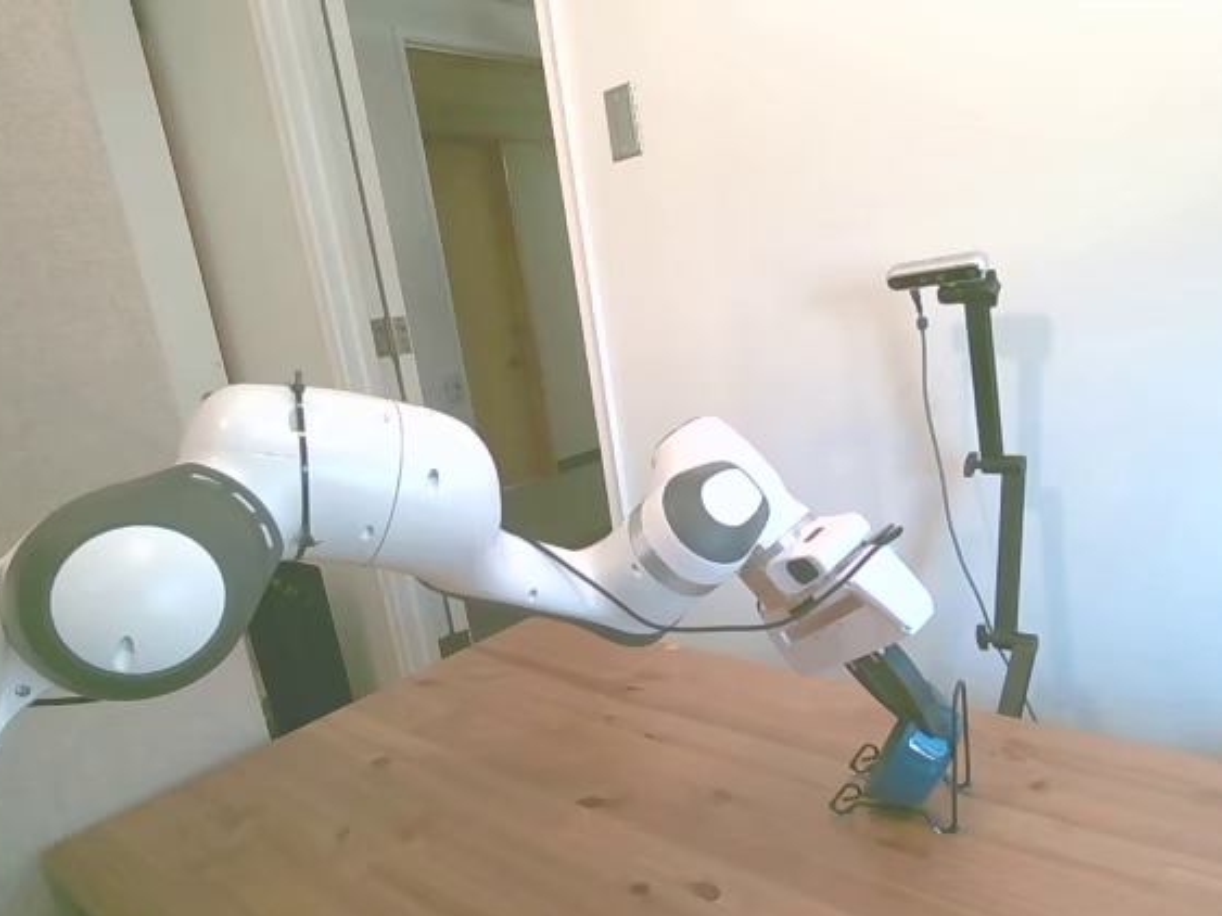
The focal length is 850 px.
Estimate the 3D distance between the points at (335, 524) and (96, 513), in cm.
12.9
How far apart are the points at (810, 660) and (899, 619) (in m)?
0.16
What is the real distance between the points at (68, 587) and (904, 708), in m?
0.62
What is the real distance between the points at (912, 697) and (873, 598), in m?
0.12
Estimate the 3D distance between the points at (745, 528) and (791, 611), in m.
0.12
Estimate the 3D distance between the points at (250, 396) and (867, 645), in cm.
50.1
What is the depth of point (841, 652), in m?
0.75
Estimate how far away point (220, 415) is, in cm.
47.1
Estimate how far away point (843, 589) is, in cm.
69.4
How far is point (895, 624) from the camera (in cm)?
66.8
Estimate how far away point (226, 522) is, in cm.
42.3
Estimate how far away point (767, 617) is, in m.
0.81
